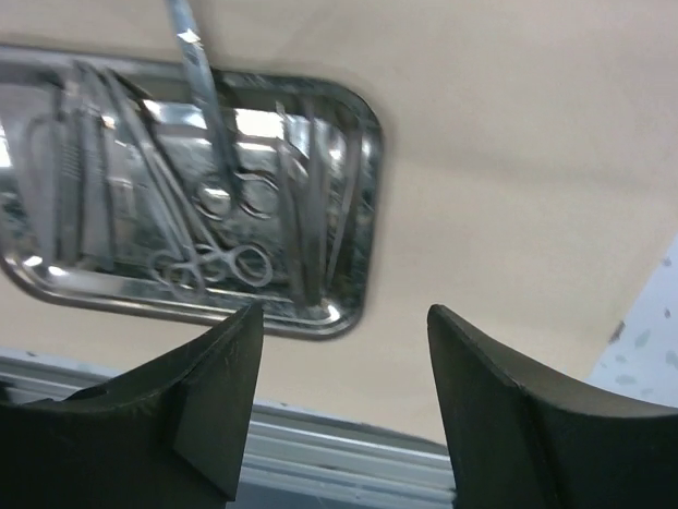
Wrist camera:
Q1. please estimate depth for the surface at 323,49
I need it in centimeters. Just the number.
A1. 20

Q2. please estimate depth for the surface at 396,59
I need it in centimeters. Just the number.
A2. 20

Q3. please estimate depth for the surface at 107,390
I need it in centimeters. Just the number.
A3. 8

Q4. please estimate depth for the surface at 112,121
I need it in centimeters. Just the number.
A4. 24

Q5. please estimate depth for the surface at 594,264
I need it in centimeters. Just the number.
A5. 24

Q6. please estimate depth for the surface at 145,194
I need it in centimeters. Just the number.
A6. 26

